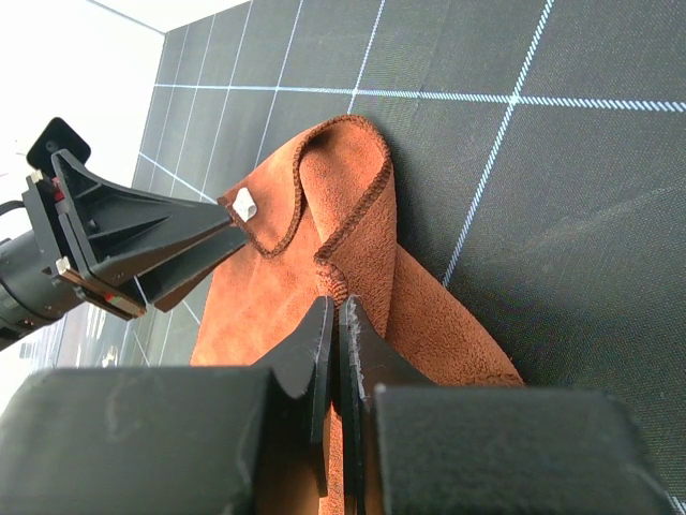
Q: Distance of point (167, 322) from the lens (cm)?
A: around 45.4 cm
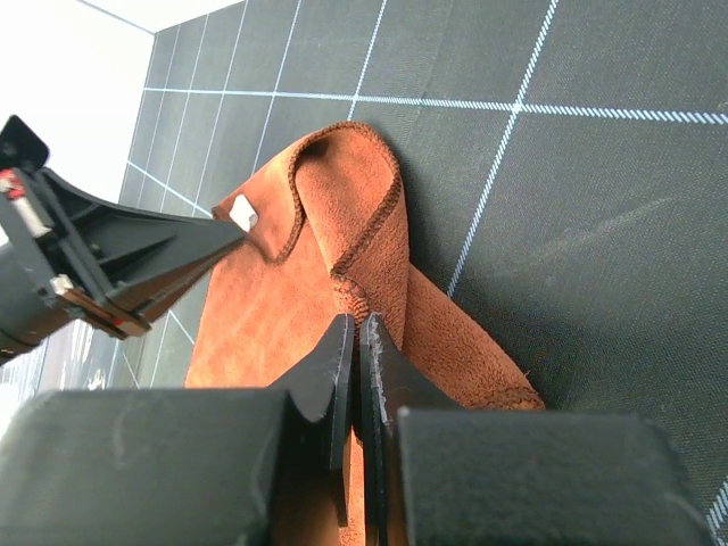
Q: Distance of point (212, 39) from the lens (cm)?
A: around 44.9 cm
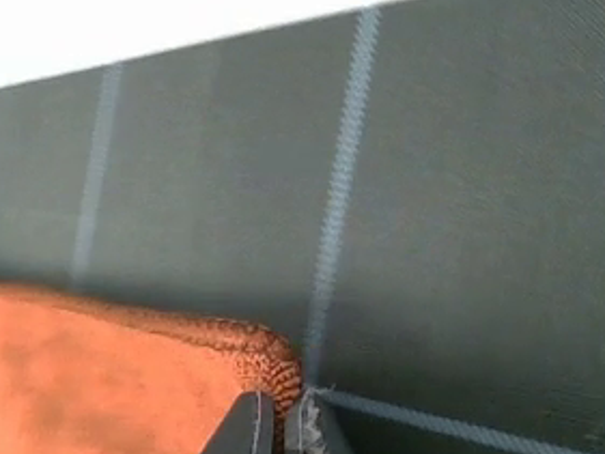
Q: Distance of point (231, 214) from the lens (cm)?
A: around 20.9 cm
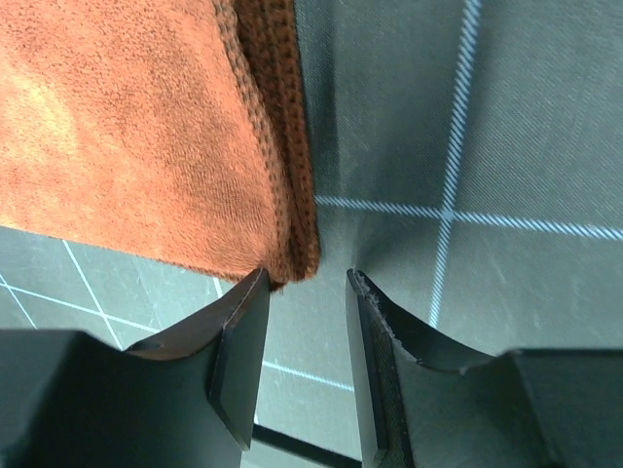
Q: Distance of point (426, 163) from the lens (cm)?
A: around 11.8 cm
